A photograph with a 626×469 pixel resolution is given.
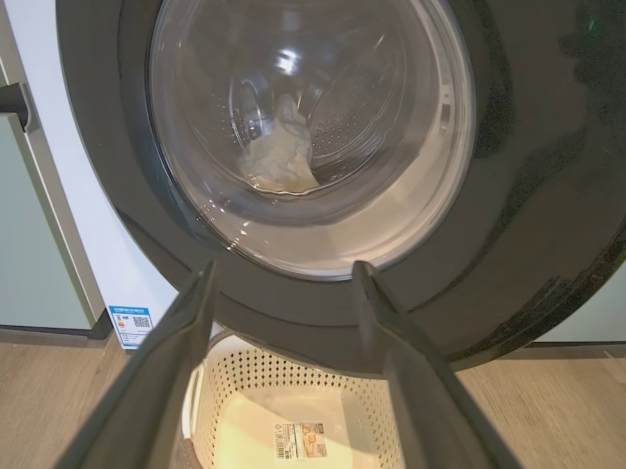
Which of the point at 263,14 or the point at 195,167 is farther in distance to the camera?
the point at 195,167

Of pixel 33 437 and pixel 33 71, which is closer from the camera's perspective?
pixel 33 71

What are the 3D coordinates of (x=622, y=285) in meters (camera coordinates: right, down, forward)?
(0.519, 0.086, 0.590)

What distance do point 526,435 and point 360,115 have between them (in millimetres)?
611

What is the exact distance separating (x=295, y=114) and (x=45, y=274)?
1.554 feet

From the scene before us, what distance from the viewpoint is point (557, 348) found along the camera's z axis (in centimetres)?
76.4

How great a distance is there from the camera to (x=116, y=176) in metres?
0.386

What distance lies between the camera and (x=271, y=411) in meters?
0.590

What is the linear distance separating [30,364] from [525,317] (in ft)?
2.777

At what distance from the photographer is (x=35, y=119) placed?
14.77 inches

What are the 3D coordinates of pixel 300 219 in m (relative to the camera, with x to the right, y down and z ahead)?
(-0.018, -0.019, 0.467)

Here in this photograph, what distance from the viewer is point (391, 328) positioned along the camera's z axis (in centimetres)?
7.4

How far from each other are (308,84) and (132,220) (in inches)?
10.92

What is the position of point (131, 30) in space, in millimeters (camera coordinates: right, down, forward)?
(-176, -199, 305)

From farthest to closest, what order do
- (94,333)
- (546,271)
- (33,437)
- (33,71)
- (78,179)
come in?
(94,333), (33,437), (78,179), (33,71), (546,271)

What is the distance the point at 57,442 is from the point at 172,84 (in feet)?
2.001

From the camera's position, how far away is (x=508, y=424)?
0.618 meters

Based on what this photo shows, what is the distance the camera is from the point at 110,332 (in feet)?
2.278

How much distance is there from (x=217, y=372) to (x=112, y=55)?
46.7 centimetres

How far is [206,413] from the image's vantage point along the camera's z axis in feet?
1.626

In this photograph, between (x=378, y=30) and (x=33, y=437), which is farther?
(x=33, y=437)

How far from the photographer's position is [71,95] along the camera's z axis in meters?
0.324

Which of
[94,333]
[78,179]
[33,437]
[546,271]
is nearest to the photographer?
[546,271]
